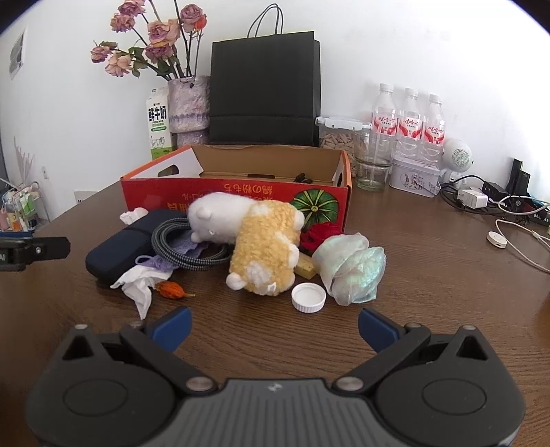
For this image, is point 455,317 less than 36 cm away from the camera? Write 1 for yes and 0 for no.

1

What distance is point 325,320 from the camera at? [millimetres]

208 mm

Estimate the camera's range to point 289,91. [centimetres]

46.7 cm

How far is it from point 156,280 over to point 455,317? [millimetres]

291 mm

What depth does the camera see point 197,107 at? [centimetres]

54.6 cm

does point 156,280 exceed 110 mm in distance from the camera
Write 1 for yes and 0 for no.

1

